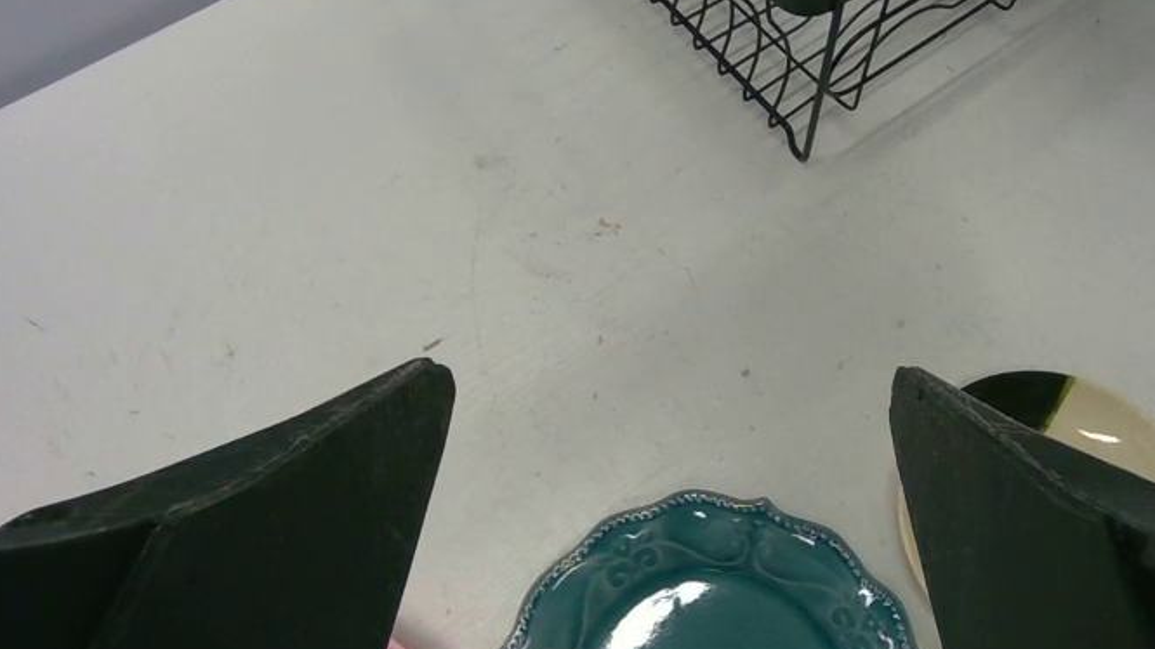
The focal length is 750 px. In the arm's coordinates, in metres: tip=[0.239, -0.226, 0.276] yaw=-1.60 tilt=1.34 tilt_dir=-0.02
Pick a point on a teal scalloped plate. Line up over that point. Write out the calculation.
Teal scalloped plate: at (714, 603)
Where the gripper would land: (704, 550)
Gap right in the image ≈ 0.005 m
Gap up in the image ≈ -0.024 m
Image right, in the arm's axes = (cos(yaw), sin(yaw)) = (cos(-1.60), sin(-1.60)) = (-0.029, -1.000)
Image up, in the arm's axes = (-sin(yaw), cos(yaw)) = (1.000, -0.029)
Move = gap right · image right + gap up · image up = 0.005 · (-0.029, -1.000) + (-0.024) · (1.000, -0.029) = (-0.024, -0.004) m
New position = tip + move = (0.239, -0.226) + (-0.024, -0.004) = (0.215, -0.230) m
Length of the move = √((-0.024)² + (-0.004)²) = 0.024 m
Lined up to begin with (within 0.02 m)? 0.024 ≥ 0.02, so no
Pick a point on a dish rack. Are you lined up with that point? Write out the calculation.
Dish rack: at (796, 4)
Where the gripper would land: (704, 550)
Gap right in the image ≈ 0.047 m
Gap up in the image ≈ 0.224 m
Image right, in the arm's axes = (cos(yaw), sin(yaw)) = (cos(-1.60), sin(-1.60)) = (-0.029, -1.000)
Image up, in the arm's axes = (-sin(yaw), cos(yaw)) = (1.000, -0.029)
Move = gap right · image right + gap up · image up = 0.047 · (-0.029, -1.000) + 0.224 · (1.000, -0.029) = (0.223, -0.053) m
New position = tip + move = (0.239, -0.226) + (0.223, -0.053) = (0.462, -0.279) m
Length of the move = √(0.223² + (-0.053)²) = 0.229 m
Lined up (within 0.02 m)? 0.229 ≥ 0.02, so no
